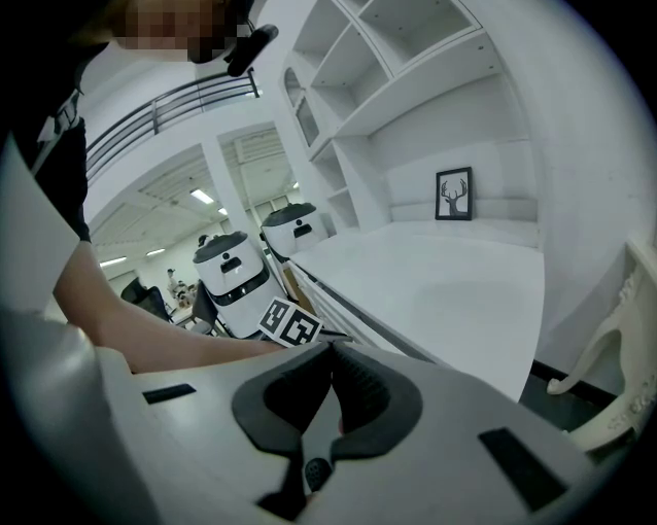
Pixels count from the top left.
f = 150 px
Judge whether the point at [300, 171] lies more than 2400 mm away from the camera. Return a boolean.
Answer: False
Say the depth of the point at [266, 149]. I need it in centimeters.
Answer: Roughly 280.1 cm.
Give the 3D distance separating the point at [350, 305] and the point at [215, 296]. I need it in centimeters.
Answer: It's about 129.9 cm.
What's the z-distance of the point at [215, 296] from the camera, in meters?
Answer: That's 1.154 m.
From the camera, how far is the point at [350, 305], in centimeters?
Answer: 37.0 cm, roughly.
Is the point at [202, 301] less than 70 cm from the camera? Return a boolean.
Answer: False
